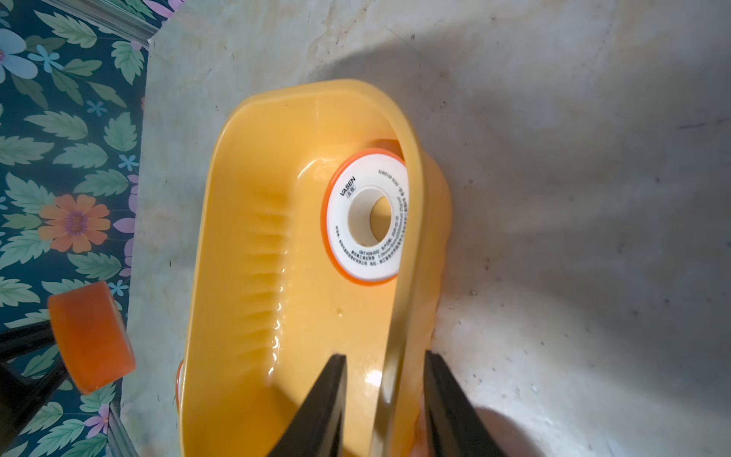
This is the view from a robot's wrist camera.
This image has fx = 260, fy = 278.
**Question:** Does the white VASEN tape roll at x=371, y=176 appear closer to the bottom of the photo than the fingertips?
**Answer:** No.

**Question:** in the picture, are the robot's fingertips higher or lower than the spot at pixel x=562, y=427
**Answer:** The robot's fingertips are higher in the picture.

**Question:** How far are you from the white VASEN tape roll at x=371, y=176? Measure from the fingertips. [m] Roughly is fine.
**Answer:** 0.08 m, roughly.

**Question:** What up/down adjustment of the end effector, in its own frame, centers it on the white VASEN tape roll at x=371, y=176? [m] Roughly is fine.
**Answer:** You'd move 0.05 m up.

